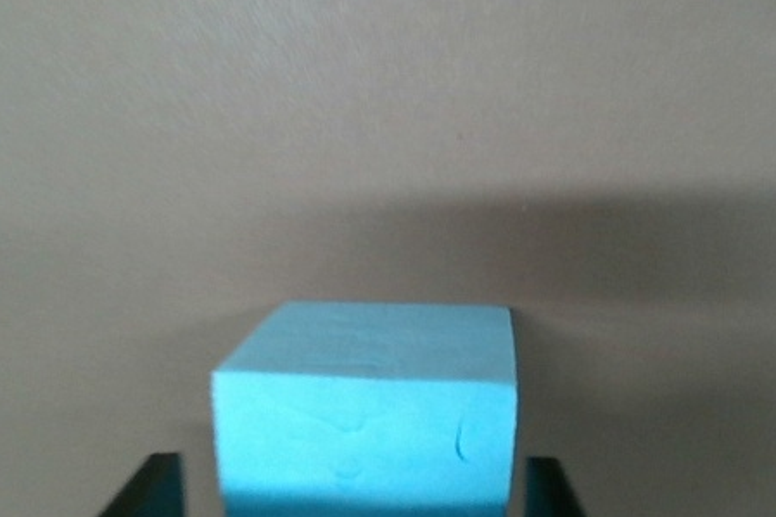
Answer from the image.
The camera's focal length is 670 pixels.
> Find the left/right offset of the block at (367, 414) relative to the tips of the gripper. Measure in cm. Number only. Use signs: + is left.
-0.3
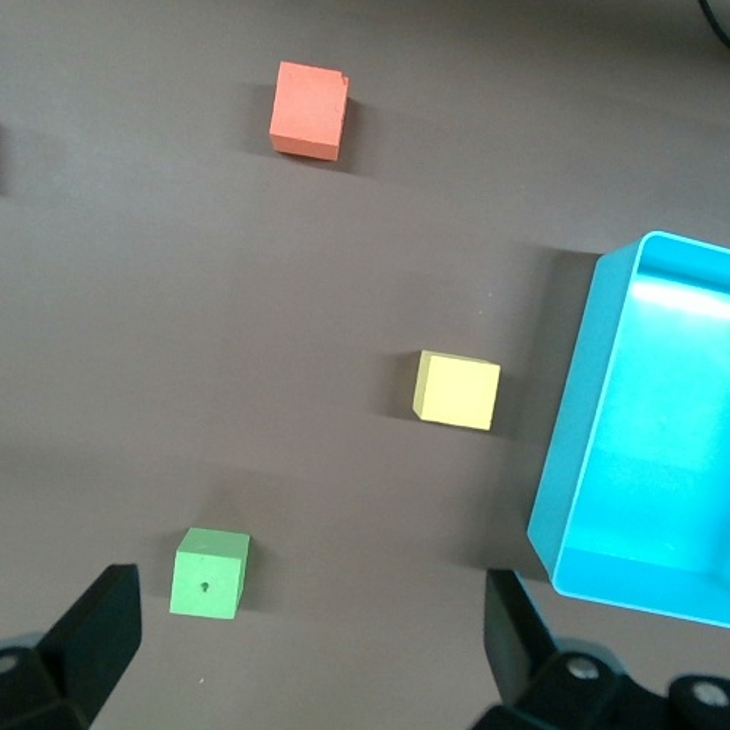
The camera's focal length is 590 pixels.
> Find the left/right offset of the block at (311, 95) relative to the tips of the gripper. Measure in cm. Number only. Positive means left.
2.4
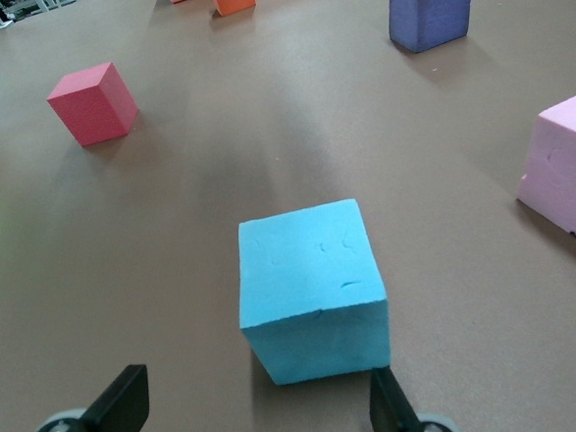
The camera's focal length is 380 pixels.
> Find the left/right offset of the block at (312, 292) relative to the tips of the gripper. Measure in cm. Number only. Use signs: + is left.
-2.1
